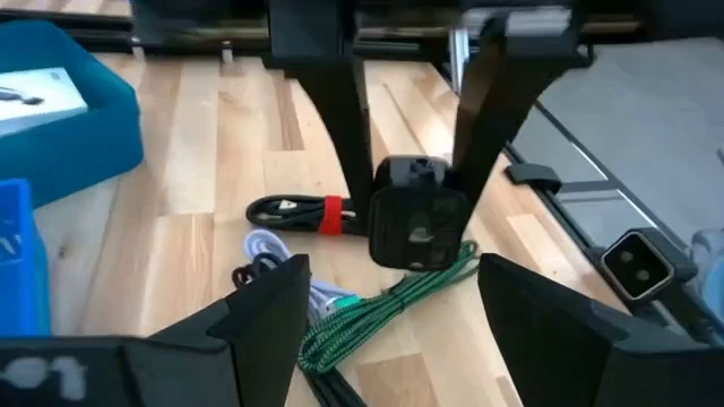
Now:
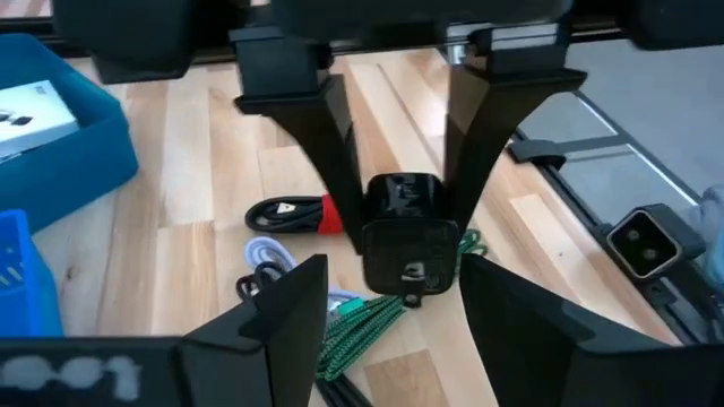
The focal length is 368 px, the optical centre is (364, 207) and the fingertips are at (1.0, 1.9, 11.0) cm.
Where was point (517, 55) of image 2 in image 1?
[530, 39]
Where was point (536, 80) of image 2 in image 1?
[549, 56]
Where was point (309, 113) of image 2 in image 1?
[332, 72]
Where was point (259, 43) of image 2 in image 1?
[293, 6]
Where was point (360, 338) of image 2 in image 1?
[355, 332]
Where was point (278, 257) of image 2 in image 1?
[276, 250]
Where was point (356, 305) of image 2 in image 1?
[352, 302]
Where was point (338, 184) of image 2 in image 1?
[350, 160]
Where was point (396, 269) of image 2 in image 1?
[403, 236]
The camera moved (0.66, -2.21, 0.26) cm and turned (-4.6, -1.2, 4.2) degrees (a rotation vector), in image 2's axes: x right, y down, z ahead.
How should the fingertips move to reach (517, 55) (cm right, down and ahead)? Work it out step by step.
In image 1: (530, 39)
Lens distortion: small
Corrected for the turn = (530, 39) rotated by (4.6, 1.2, -4.2) degrees = (532, -13)
Disparity in y = -13 - 55 = -68 px
Pixels from centre = -13 - 207 = -220 px
Depth = (focal length * move down - pixels from centre * move ahead) / disparity = (368 * (-2.21) - (-220) * 0.26) / (-68) = (-813.28 - (-57.2)) / (-68) = -756.08 / (-68) = 11.1 cm
Right of the camera = (x - centre x) * depth / focal length = (517 - 364) * 11.1 / 368 = 4.6 cm
Down from the camera = (y - centre y) * depth / focal length = (55 - 207) * 11.1 / 368 = -4.6 cm
Offset = (right, down, depth) - fingertips = (4.6, -4.6, 11.1) - (1.0, 1.9, 11.0) = (3.6, -6.5, 0.1) cm
Would the fingertips close on that exact spot? no
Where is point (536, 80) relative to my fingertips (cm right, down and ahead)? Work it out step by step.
In image 1: (549, 56)
Lens distortion: small
Corrected for the turn = (549, 56) rotated by (4.6, 1.2, -4.2) degrees = (553, 4)
Disparity in y = 4 - 80 = -76 px
Pixels from centre = 4 - 207 = -203 px
Depth = (focal length * move down - pixels from centre * move ahead) / disparity = (368 * (-2.21) - (-203) * 0.26) / (-76) = (-813.28 - (-52.78)) / (-76) = -760.5 / (-76) = 10.0 cm
Right of the camera = (x - centre x) * depth / focal length = (536 - 364) * 10.0 / 368 = 4.7 cm
Down from the camera = (y - centre y) * depth / focal length = (80 - 207) * 10.0 / 368 = -3.5 cm
Offset = (right, down, depth) - fingertips = (4.7, -3.5, 10.0) - (1.0, 1.9, 11.0) = (3.7, -5.4, -1.0) cm
Would the fingertips close on that exact spot? no
